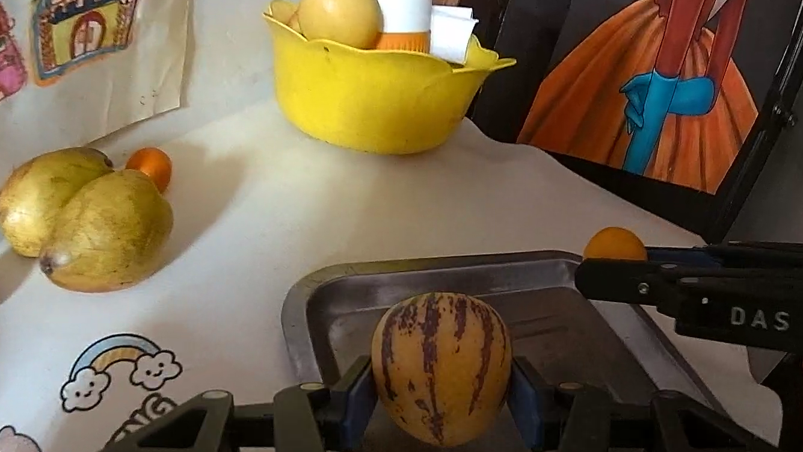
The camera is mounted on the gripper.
Assess: is the striped fruit located at (x=438, y=348) too wide for a finger spread of 6 centimeters?
A) Yes
B) No
B) No

would the striped fruit located at (x=438, y=348) travel farther from the camera or closer to it on its way to the yellow bowl located at (x=365, y=101)?
A) closer
B) farther
B) farther

Which way in the image, up or down, should the robot move the striped fruit located at (x=438, y=348) to put it at the yellow bowl located at (x=365, y=101)?
A) down
B) up
B) up

